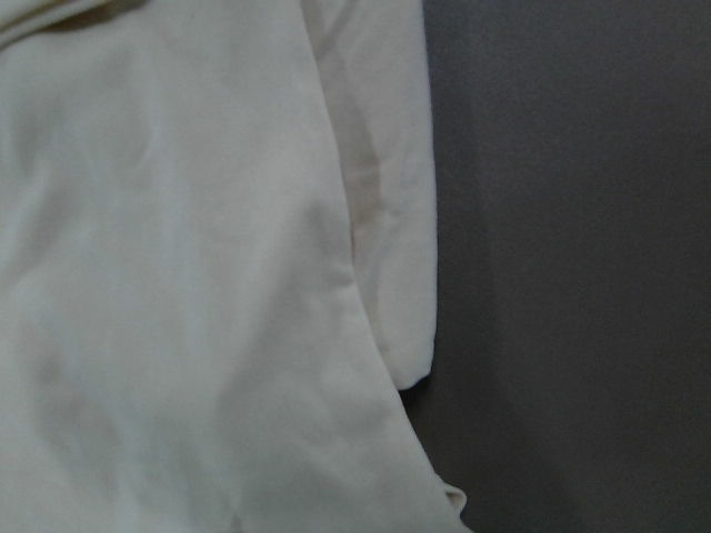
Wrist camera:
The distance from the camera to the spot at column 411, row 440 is 15.6 cm.
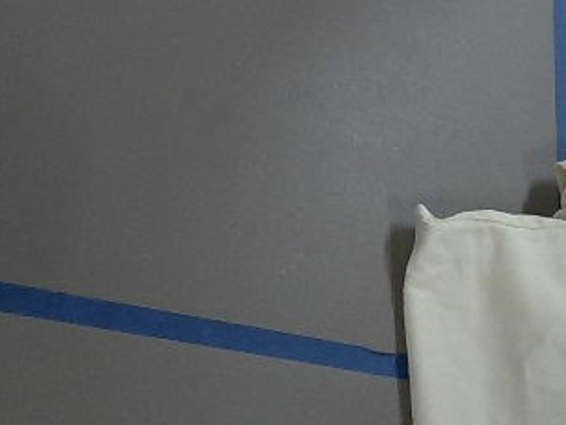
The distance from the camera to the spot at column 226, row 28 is 36.3 cm.
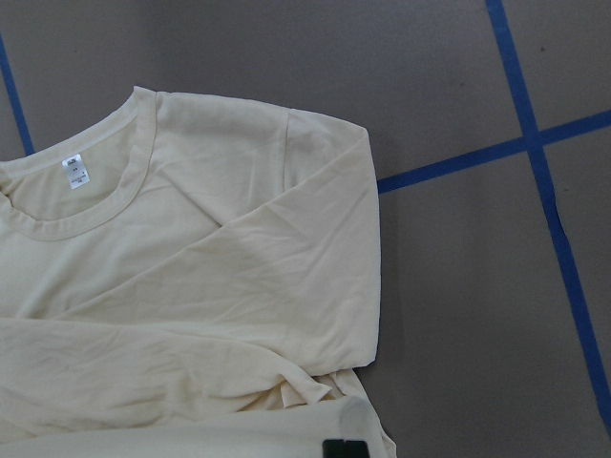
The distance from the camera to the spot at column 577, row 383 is 30.2 cm.
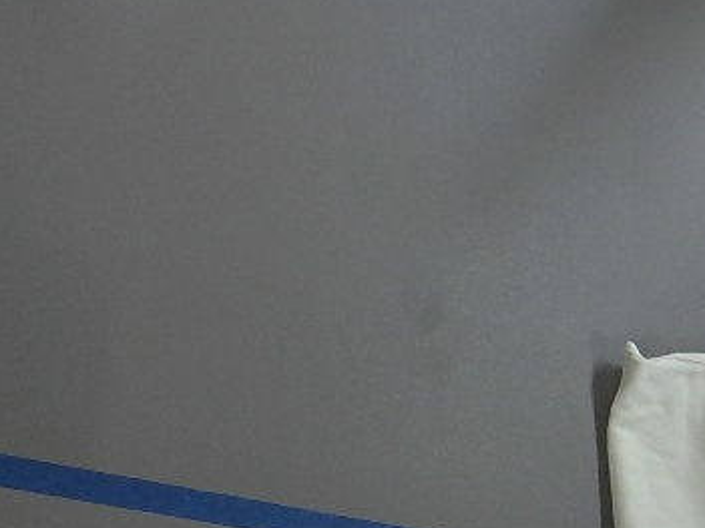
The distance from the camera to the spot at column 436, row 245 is 38.1 cm.
